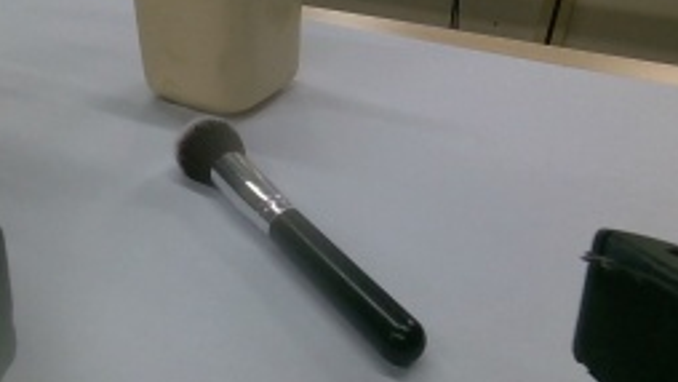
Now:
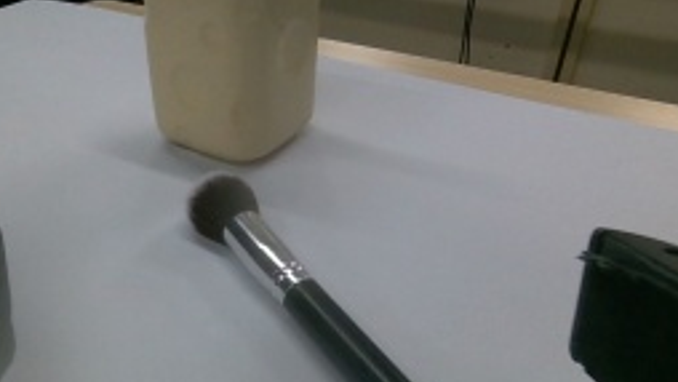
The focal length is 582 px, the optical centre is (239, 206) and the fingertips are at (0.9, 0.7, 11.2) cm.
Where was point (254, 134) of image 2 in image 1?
[241, 86]
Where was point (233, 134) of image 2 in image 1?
[220, 86]
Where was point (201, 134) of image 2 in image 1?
[189, 87]
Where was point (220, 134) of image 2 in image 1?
[207, 87]
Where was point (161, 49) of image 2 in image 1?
[148, 2]
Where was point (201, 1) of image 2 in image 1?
out of view
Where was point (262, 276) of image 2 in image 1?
[248, 210]
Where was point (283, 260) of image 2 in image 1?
[268, 193]
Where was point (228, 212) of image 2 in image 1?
[215, 153]
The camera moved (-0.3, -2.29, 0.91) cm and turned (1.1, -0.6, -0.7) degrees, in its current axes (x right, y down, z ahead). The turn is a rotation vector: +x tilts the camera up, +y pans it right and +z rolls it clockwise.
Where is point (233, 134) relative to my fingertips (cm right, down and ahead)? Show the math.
Match in image 1: (220, 86)
Lens distortion: small
Without the rotation = (220, 86) rotated by (-1.1, 0.6, 0.7) degrees = (228, 97)
Parallax in y = 97 - 134 = -37 px
Pixels from centre = 97 - 206 = -109 px
Depth = (focal length * move down - pixels from centre * move ahead) / parallax = (582 * (-2.29) - (-109) * 0.91) / (-37) = (-1332.78 - (-99.19)) / (-37) = -1233.59 / (-37) = 33.3 cm
Right of the camera = (x - centre x) * depth / focal length = (233 - 239) * 33.3 / 582 = -0.3 cm
Down from the camera = (y - centre y) * depth / focal length = (134 - 206) * 33.3 / 582 = -4.1 cm
Offset = (right, down, depth) - fingertips = (-0.3, -4.1, 33.3) - (0.9, 0.7, 11.2) = (-1.2, -4.8, 22.1) cm
Would closing now pinch that exact spot? no
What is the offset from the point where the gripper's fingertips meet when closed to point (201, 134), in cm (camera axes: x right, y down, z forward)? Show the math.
Match in image 1: (189, 87)
Lens distortion: small
Without the rotation = (189, 87) rotated by (-1.1, 0.6, 0.7) degrees = (197, 98)
Parallax in y = 98 - 134 = -36 px
Pixels from centre = 98 - 206 = -108 px
Depth = (focal length * move down - pixels from centre * move ahead) / parallax = (582 * (-2.29) - (-108) * 0.91) / (-36) = (-1332.78 - (-98.28)) / (-36) = -1234.5 / (-36) = 34.3 cm
Right of the camera = (x - centre x) * depth / focal length = (201 - 239) * 34.3 / 582 = -2.2 cm
Down from the camera = (y - centre y) * depth / focal length = (134 - 206) * 34.3 / 582 = -4.2 cm
Offset = (right, down, depth) - fingertips = (-2.2, -4.2, 34.3) - (0.9, 0.7, 11.2) = (-3.1, -4.9, 23.1) cm
Would closing now pinch that exact spot? no
